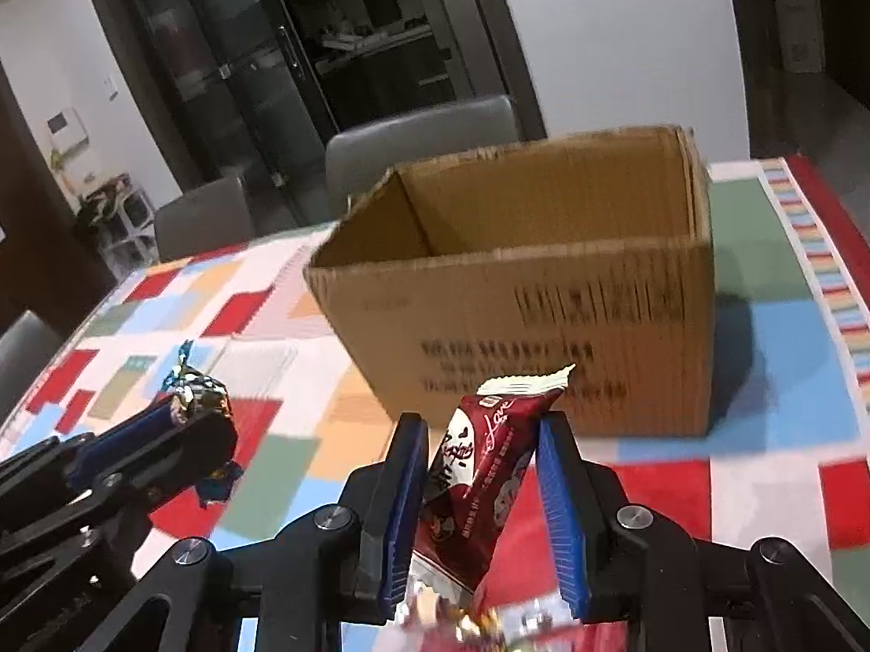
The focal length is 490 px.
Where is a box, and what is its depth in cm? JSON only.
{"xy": [519, 259], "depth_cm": 22.1}
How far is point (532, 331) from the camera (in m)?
0.250
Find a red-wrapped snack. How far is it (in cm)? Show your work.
Location: (480, 461)
Edges: (437, 451), (519, 487)
Span in pixels = √((519 − 437)² + (487 − 451)²) = 90 px
Real span ≈ 2.3 cm
Depth = focal length × real span / span in pixels = 490 × 2.3 / 90 = 12.5 cm
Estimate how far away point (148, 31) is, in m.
1.439
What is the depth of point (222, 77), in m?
1.539
